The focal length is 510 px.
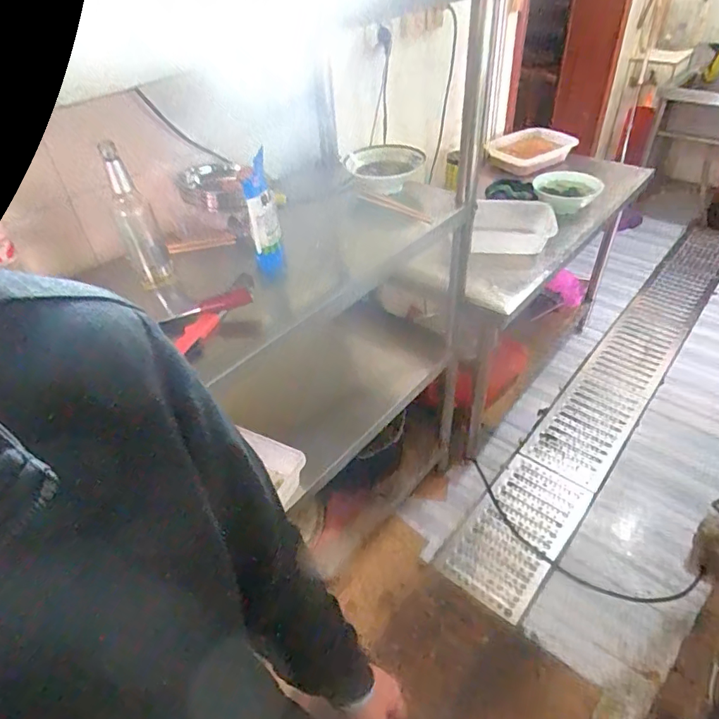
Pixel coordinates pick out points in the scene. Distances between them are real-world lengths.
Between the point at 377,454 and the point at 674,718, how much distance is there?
0.96 meters

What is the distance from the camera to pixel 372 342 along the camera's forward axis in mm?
1572

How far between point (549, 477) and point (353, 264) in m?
1.08

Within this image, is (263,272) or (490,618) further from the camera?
(490,618)

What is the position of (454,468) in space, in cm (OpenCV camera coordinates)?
(34.2, 39.1, 181.7)

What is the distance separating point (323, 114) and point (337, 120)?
52 millimetres

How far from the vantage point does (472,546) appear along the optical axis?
5.510 ft

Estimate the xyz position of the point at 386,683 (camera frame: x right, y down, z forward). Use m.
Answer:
(0.035, 0.411, 0.645)

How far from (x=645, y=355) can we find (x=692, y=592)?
123.0cm

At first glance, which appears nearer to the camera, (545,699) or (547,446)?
(545,699)

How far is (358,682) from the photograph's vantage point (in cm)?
60.7

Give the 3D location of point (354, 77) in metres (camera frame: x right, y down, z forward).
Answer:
(-0.010, -0.568, 1.024)

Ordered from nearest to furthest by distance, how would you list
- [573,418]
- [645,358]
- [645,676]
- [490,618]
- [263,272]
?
[263,272]
[645,676]
[490,618]
[573,418]
[645,358]

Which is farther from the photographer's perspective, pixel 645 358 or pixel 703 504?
pixel 645 358

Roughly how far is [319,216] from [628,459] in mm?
1427

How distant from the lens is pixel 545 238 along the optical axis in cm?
142.1

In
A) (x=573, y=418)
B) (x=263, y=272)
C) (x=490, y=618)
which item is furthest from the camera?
(x=573, y=418)

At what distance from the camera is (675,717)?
1.18 meters

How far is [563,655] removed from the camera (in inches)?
54.87

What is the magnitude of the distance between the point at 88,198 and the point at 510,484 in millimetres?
1572

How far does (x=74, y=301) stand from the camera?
0.24 m

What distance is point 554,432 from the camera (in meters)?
1.97

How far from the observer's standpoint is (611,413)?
2057 millimetres
